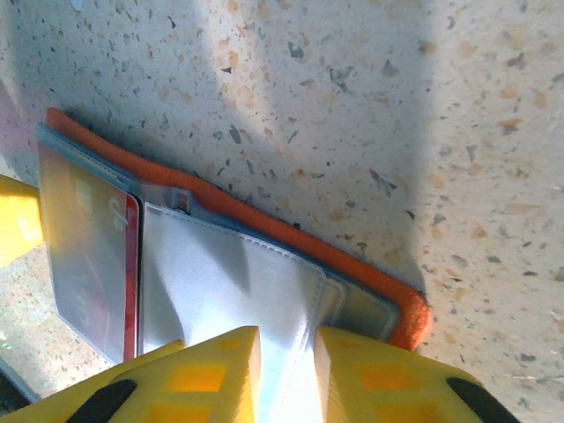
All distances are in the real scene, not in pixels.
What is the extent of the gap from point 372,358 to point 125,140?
0.332ft

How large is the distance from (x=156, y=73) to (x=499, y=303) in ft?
0.342

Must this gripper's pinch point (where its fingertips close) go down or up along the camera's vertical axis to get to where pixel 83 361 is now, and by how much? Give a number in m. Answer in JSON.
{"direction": "down", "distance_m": 0.052}

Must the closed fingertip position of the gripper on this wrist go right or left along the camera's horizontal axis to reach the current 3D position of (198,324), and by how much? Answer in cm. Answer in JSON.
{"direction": "left", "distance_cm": 2.8}

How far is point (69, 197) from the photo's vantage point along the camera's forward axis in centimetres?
12.5

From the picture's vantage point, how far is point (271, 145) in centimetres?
8.6

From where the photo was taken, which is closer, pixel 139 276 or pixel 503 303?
pixel 503 303

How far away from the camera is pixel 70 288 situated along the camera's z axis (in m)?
0.147

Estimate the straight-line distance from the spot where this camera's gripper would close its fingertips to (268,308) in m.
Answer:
0.011

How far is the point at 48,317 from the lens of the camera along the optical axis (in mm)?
208

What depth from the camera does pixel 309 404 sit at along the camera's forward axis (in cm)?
10.0

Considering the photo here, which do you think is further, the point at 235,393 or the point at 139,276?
the point at 139,276

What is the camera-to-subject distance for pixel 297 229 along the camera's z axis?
0.089 m

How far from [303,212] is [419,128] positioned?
0.111 ft

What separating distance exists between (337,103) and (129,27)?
0.225 feet

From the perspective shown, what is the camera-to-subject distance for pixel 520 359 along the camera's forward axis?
0.071 meters

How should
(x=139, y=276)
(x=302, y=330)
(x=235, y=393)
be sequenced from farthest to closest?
(x=139, y=276)
(x=302, y=330)
(x=235, y=393)

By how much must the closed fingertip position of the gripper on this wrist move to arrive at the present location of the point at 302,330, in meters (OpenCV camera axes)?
(0.004, -0.004, -0.002)

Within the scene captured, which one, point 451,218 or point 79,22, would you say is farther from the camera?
point 79,22

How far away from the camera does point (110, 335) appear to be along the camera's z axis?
0.451 ft

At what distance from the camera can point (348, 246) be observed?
84 mm

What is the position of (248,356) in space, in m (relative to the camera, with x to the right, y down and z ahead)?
(-0.007, 0.030, 0.073)

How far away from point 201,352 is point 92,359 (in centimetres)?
15.6

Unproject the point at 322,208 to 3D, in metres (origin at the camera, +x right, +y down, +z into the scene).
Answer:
(0.010, -0.002, 0.084)

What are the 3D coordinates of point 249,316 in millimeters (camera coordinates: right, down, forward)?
(-10, 29, 98)

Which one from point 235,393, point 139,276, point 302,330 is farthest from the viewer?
point 139,276
